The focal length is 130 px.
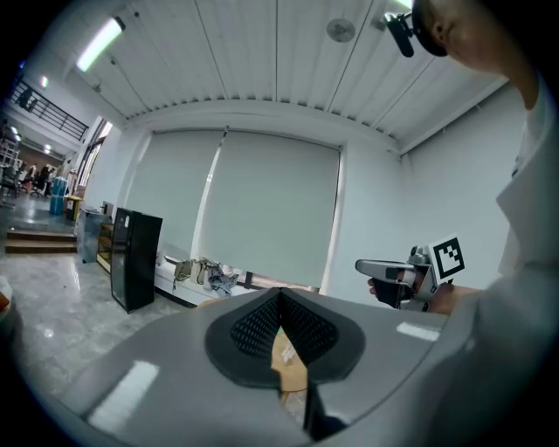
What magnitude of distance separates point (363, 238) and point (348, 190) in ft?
2.00

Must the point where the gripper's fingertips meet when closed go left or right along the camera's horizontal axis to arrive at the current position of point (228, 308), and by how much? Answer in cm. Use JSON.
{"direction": "left", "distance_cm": 4.1}

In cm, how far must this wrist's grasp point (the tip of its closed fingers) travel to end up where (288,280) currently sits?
159.9

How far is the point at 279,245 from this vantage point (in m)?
1.60

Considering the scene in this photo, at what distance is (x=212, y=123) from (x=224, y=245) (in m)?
1.92

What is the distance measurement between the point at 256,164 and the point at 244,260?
1286 mm

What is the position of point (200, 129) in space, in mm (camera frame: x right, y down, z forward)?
(-1324, -1567, 1764)

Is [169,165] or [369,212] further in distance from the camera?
[169,165]

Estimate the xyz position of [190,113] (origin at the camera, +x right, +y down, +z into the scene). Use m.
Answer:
(-1.398, -1.725, 1.504)

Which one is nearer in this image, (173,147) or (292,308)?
(292,308)

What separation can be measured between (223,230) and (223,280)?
0.62 meters

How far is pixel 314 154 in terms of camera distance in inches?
67.83

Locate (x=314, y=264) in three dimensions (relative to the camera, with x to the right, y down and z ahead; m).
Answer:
(0.441, 0.541, 1.571)

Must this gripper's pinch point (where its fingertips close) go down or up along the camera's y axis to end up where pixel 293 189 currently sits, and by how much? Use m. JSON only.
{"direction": "up", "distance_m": 0.481}

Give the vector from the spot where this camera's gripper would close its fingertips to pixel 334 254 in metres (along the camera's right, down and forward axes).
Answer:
(0.636, 0.327, 1.331)

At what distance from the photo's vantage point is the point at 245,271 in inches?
66.86

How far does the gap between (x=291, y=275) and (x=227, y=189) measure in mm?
1385

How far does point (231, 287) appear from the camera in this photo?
1480 millimetres

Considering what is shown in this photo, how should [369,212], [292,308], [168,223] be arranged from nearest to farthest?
[292,308] < [369,212] < [168,223]

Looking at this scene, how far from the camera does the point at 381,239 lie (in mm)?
1399

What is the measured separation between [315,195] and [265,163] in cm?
79.6

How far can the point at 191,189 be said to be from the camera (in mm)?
1673

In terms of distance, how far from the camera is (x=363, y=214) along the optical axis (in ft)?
4.71

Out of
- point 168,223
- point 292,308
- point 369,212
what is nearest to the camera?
point 292,308

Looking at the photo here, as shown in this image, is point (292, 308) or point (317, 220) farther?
point (317, 220)

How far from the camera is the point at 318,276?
1.55m

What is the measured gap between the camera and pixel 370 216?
4.703 feet
